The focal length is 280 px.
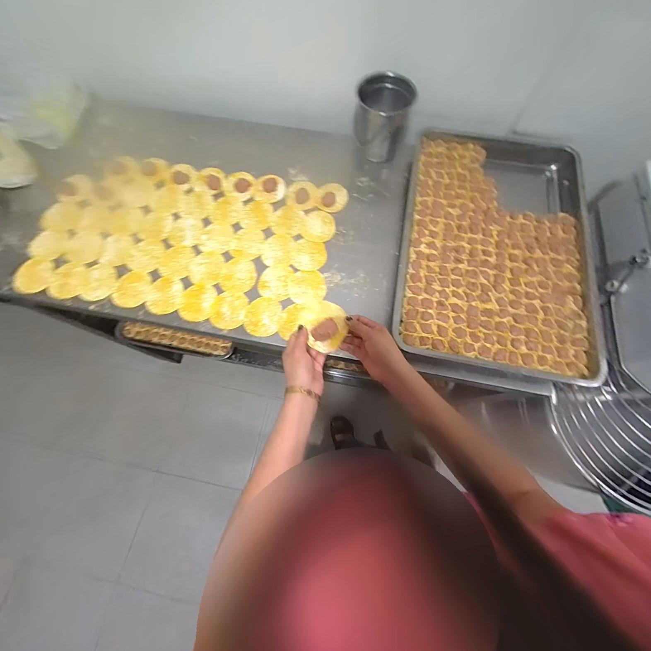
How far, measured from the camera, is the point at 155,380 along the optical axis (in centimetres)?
133.3

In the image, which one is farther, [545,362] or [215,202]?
[215,202]

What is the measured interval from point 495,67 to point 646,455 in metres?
0.912

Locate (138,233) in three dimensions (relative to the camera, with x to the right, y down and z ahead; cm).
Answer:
(-43.6, -21.5, 66.3)

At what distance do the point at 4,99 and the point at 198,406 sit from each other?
3.750 feet

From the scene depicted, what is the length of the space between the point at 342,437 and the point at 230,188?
1026 mm

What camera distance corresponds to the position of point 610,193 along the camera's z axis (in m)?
0.722

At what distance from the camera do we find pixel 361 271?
633mm

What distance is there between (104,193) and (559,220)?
107.3 centimetres

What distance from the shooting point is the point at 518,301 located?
0.569m

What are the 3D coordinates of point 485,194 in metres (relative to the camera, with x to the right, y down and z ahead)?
(0.370, -0.304, 0.660)

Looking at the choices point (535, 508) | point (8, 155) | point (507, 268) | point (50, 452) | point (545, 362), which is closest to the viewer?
point (535, 508)

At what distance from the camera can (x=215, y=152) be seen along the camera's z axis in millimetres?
769

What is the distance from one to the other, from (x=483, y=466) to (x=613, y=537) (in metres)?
0.157

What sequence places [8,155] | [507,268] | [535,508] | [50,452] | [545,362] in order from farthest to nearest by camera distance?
1. [50,452]
2. [8,155]
3. [507,268]
4. [545,362]
5. [535,508]

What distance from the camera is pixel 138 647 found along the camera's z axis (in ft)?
3.342

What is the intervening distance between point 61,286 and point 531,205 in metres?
1.136

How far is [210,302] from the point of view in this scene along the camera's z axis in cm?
60.5

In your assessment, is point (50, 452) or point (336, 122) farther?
point (50, 452)

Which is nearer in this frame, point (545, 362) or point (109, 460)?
point (545, 362)

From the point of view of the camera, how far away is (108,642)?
3.397 ft

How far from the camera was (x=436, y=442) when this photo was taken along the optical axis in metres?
0.390

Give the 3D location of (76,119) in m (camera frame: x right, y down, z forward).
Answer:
(-0.662, -0.548, 0.758)
